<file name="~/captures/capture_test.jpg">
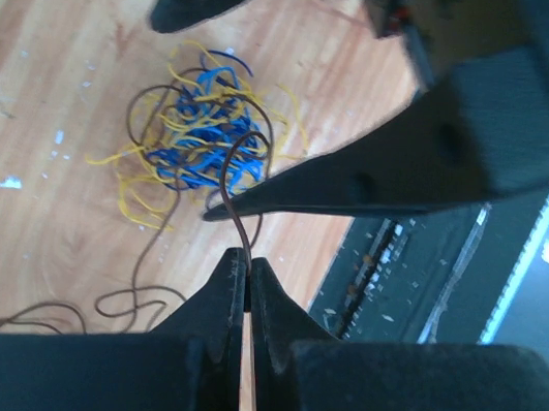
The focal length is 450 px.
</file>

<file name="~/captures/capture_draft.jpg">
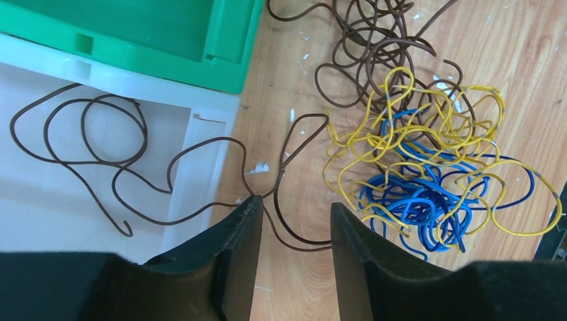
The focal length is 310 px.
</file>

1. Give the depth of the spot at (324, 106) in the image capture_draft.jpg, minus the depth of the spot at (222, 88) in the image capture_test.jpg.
-9.7 cm
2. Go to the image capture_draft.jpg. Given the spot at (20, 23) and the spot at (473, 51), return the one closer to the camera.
The spot at (20, 23)
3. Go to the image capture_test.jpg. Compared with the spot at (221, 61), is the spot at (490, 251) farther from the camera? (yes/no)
Yes
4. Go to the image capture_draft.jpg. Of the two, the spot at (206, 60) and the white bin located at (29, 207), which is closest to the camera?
The spot at (206, 60)
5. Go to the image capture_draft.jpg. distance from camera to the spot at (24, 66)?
Approx. 12.3 cm
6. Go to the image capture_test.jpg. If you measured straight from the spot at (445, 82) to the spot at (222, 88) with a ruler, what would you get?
Approx. 24.9 cm
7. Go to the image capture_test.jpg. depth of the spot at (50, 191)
Approx. 28.1 cm
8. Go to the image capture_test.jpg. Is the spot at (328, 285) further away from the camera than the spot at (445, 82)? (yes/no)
Yes
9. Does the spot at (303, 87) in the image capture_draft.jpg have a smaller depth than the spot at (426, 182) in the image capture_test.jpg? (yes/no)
No
